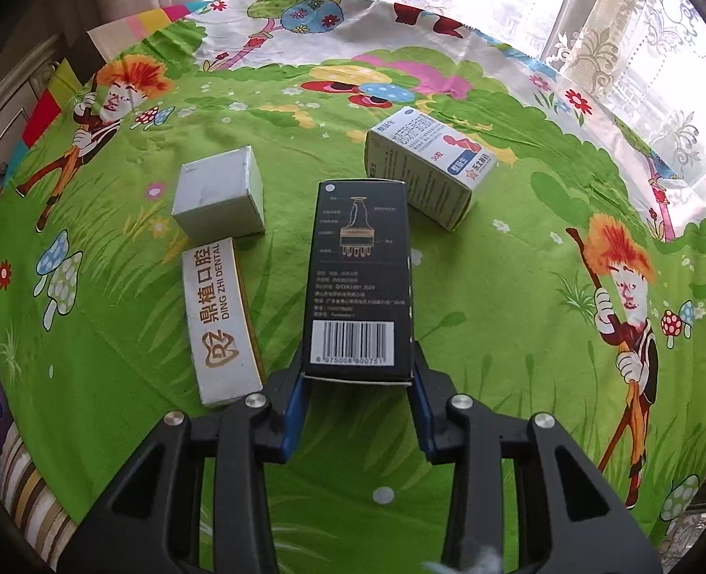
- camera proximity the spot at pixel [313, 510] vs the spot at pixel [389, 160]: the spot at pixel [313, 510]
- larger camera distance the grey cube box near [222, 194] or the black box near [361, 282]: the grey cube box
- the long white dental box near [222, 323] distance to camera: 0.118 m
- range to the spot at pixel [332, 472]: 0.110 m
- front-most of the spot at pixel [353, 270], the spot at pixel [501, 274]: the spot at pixel [353, 270]
- distance from camera to the spot at pixel [148, 312]: 0.133 m
